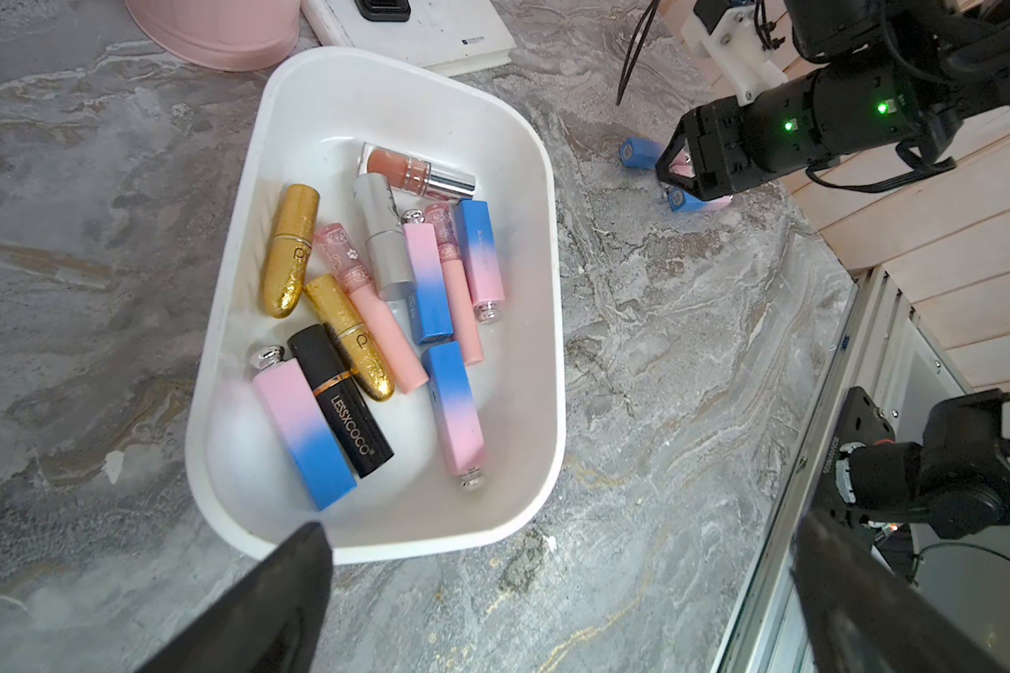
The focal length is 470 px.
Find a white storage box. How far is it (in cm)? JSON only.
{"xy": [344, 98], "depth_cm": 28.2}
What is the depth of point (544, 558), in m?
0.291
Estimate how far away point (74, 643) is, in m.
0.187
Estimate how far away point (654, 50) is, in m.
0.547
